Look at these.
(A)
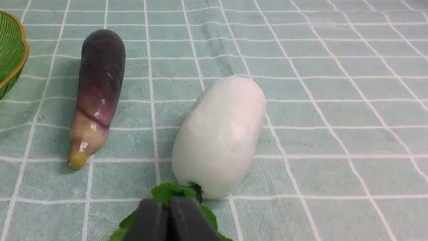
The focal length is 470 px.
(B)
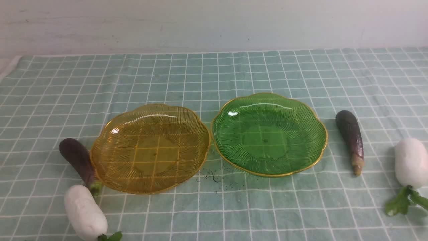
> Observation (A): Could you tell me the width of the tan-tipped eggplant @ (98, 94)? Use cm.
3.3 centimeters.
